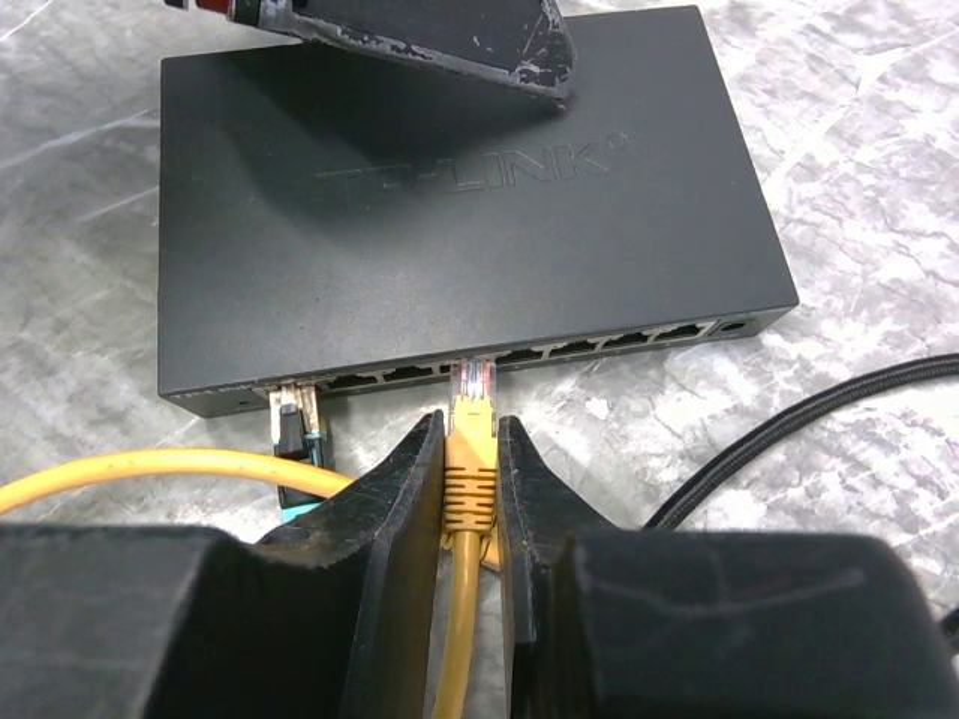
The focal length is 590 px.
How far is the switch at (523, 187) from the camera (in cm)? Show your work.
Actual size ≈ 15.5 cm
Endpoints: (159, 242), (748, 154)
Apparent size = √((748 − 159)² + (242 − 154)²) = 596 px
Distance from the camera = focal length × actual size ÷ apparent size = 590 × 15.5 ÷ 596 = 15.3 cm
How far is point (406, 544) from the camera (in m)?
0.081
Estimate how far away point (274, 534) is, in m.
0.075
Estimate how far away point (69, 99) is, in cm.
18.9
